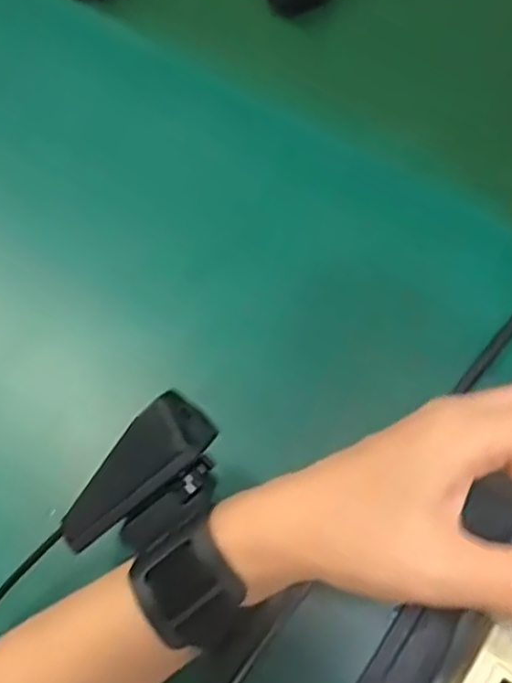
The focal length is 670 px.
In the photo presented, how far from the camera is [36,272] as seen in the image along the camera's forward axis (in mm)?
1000

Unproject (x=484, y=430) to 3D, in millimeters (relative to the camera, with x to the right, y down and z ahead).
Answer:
(74, 29, 215)

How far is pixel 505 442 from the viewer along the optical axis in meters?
0.21

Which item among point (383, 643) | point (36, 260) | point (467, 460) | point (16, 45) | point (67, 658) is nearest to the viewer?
point (467, 460)

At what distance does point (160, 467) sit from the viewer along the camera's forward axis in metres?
0.26

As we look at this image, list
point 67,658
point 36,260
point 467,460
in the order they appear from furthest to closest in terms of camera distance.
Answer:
point 36,260, point 67,658, point 467,460

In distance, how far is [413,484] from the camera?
21.4 cm

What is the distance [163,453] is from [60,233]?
2.395ft

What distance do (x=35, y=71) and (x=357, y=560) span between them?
2.215 ft

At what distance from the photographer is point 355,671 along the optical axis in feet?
0.97

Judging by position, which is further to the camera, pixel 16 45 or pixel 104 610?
pixel 16 45

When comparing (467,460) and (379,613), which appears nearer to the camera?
(467,460)

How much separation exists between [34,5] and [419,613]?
64.3cm

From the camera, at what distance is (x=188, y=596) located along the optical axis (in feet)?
0.77

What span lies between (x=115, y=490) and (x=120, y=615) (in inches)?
1.83

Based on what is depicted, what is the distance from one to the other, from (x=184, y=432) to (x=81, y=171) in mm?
676

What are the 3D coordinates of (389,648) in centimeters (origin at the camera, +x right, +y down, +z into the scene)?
(5.9, 13.6, 29.7)

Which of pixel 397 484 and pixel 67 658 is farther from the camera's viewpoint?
pixel 67 658

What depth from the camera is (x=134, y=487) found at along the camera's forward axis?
10.38 inches

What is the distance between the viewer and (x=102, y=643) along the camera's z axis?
25.7 centimetres

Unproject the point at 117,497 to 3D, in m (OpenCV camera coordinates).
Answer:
(-0.055, 0.062, 0.267)

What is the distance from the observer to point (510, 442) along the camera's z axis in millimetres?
215

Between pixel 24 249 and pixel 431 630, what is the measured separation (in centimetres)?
85.8
